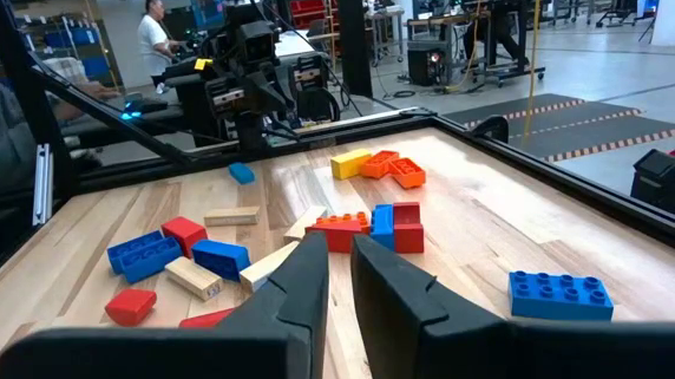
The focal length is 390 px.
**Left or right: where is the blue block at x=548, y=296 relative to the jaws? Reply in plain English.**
Right for the blue block at x=548, y=296.

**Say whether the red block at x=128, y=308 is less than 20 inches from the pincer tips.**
Yes

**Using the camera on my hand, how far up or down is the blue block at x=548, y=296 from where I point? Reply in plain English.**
5 inches down relative to the gripper axis.

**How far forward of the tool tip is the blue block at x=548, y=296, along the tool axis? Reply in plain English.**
Roughly 6 inches.

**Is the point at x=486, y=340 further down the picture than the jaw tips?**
Yes.

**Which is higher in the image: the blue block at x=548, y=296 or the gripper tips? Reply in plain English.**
The gripper tips are higher in the image.

